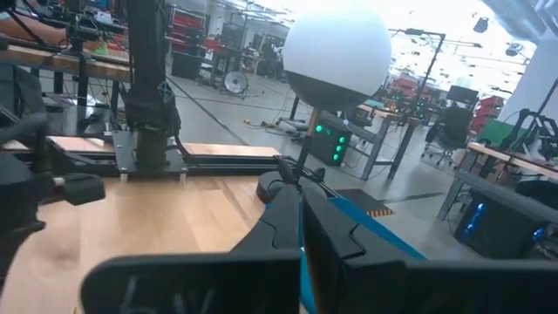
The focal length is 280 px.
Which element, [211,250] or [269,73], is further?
[269,73]

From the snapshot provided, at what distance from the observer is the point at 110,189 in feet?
1.56

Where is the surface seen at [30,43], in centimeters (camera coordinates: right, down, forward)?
(-121.6, -55.2, 137.3)

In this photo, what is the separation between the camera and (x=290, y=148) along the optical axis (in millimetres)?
3855

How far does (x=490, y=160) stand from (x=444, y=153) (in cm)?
163.2

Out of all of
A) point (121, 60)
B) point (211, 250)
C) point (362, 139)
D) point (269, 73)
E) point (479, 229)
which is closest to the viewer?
point (211, 250)

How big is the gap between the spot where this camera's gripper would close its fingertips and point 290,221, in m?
0.04

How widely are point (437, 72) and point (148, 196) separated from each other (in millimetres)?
5232

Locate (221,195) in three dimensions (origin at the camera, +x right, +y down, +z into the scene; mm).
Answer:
(-112, 79, 557)

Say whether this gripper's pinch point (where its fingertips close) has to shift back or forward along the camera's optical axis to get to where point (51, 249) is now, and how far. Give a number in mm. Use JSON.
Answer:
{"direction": "forward", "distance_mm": 225}

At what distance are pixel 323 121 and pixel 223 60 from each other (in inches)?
90.27

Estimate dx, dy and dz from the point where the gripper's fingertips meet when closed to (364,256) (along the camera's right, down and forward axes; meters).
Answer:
(0.007, 0.003, -0.051)

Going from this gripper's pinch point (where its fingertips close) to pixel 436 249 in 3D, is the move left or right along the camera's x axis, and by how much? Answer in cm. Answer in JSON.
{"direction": "right", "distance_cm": 133.1}

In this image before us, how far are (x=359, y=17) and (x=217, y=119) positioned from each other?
3.81 m

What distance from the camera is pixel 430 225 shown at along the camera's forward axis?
2820 mm

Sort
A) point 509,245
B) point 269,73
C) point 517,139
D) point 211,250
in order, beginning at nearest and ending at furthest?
point 211,250
point 509,245
point 517,139
point 269,73

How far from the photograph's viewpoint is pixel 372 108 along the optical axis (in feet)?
11.78

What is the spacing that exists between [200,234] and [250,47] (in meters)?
5.04

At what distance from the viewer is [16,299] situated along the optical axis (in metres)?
0.27

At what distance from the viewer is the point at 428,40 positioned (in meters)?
4.50

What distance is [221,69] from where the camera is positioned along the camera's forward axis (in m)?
5.07

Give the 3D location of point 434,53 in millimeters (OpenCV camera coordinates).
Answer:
(2544, -1667, 4573)

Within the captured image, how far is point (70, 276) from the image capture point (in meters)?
0.31

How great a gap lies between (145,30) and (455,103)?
5.02 m

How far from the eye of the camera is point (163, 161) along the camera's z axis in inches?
22.03
